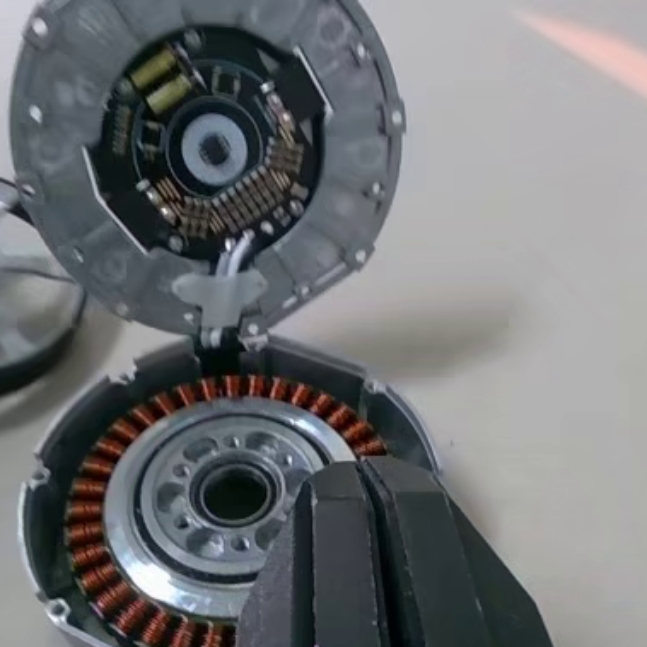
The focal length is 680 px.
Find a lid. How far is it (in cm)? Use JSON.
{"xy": [209, 144], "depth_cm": 16.1}
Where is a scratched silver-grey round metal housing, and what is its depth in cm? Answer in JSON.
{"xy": [79, 50], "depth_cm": 14.1}
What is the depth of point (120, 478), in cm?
15.8
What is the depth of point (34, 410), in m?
0.207
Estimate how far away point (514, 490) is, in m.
0.181
